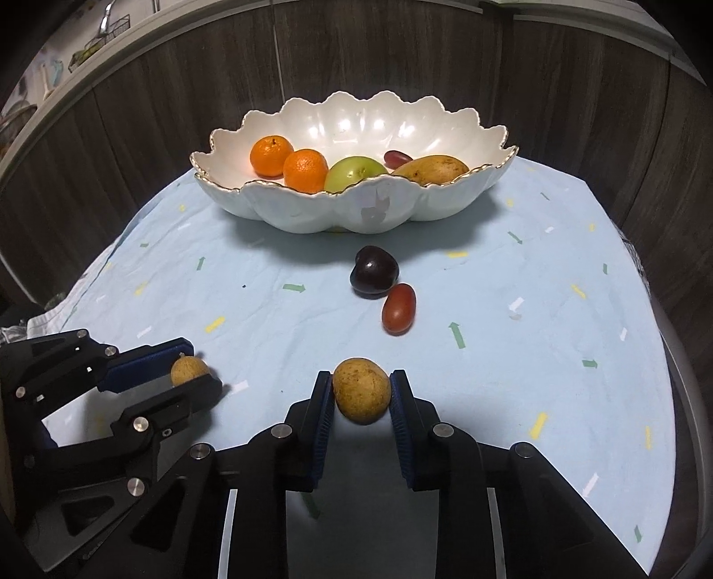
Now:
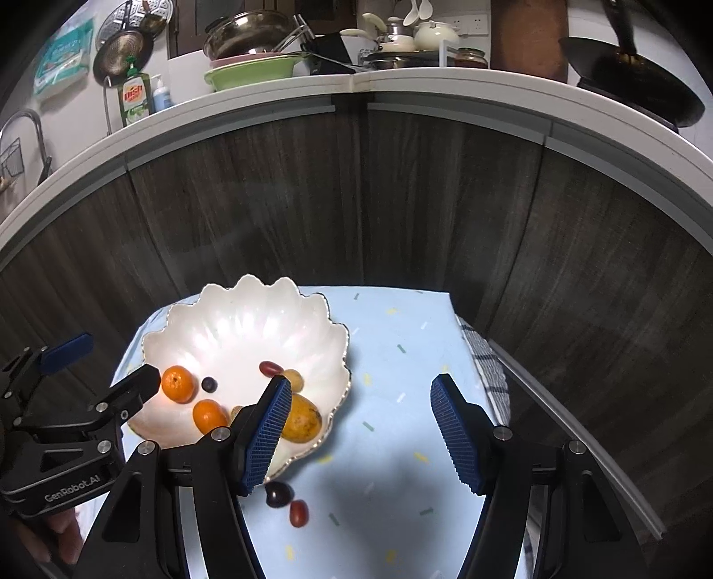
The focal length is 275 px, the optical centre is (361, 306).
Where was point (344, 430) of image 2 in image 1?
[485, 231]
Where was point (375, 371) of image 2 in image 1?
[519, 199]
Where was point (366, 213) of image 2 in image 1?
[500, 113]
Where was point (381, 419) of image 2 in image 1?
[529, 237]
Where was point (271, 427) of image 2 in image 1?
on the gripper
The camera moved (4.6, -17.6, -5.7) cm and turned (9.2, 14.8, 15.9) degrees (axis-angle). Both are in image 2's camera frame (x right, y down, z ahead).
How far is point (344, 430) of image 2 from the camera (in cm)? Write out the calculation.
Match in image 1: (485, 231)
Lens distortion: too large to triangulate
Depth ~ 27.5 cm
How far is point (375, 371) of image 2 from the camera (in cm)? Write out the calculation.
Match in image 1: (519, 199)
Lens distortion: too large to triangulate
Depth ~ 32.8 cm
